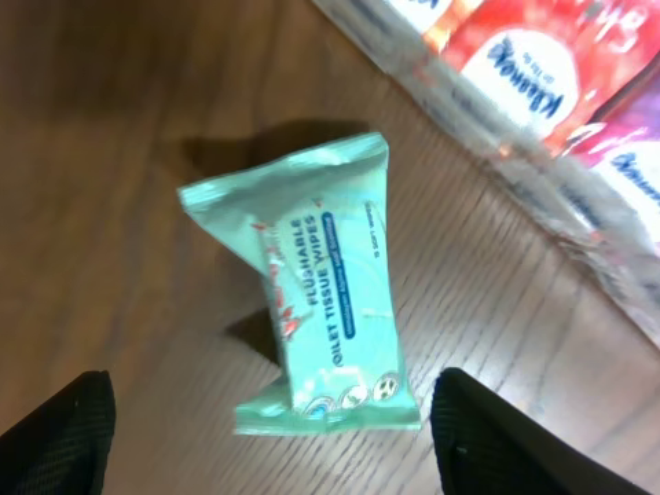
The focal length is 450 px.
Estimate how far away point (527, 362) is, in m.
0.22
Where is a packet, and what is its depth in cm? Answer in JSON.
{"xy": [294, 211], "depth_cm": 16.6}
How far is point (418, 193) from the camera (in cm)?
20.4
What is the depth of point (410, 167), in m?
0.20
